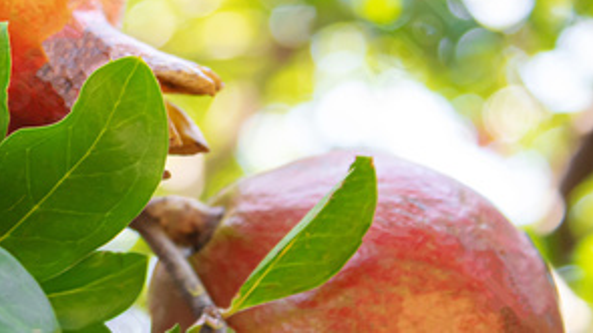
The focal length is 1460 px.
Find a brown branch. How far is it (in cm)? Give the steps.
Location: (179, 273)
Edges: (141, 211), (222, 331)
Size in pixels = sqrt((222 - 141)^2 + (331 - 211)^2) = 145 px
Physical size ≈ 3.0 cm
Depth = focal length * physical size / size in pixels = 1460 * 3.0 / 145 = 30.2 cm
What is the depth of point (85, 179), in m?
0.262
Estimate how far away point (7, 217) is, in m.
0.266
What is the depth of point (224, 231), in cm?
31.9
